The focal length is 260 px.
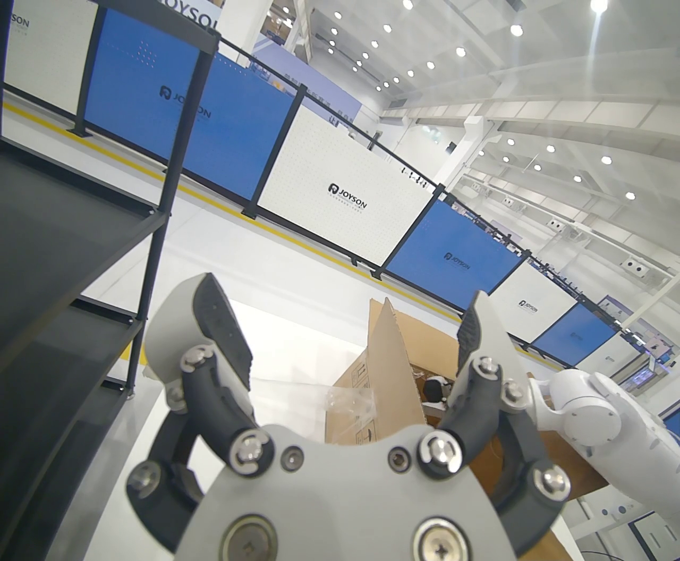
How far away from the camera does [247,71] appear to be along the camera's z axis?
1912 mm

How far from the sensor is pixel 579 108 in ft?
13.55

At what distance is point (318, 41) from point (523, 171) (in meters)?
5.70

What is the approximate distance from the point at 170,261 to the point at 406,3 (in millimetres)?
5656

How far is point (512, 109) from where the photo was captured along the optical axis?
4982mm

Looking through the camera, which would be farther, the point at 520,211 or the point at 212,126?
the point at 520,211

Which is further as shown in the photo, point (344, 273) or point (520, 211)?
point (520, 211)

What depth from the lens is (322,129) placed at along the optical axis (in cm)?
211.1

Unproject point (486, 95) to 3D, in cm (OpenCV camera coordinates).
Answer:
(294.9, -396.0, 518.1)

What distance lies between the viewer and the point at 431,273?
297.1 cm

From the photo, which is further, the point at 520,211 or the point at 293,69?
the point at 520,211

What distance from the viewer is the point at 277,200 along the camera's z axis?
239.8 centimetres

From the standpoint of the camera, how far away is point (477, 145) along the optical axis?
5415 mm

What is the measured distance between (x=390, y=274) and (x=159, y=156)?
247.4cm

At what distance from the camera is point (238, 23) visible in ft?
8.38

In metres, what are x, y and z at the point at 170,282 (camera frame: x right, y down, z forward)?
(-0.989, 0.012, 1.382)

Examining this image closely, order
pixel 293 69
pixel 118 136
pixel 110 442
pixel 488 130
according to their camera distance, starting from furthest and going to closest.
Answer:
1. pixel 488 130
2. pixel 293 69
3. pixel 118 136
4. pixel 110 442

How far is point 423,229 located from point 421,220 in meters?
0.10

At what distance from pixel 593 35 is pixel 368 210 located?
4.44 meters

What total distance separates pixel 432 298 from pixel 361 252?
1217 millimetres

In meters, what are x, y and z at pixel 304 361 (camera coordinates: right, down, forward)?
(-0.098, 0.185, 0.577)

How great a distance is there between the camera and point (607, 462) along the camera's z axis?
1.051ft

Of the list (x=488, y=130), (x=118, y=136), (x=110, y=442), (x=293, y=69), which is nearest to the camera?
(x=110, y=442)
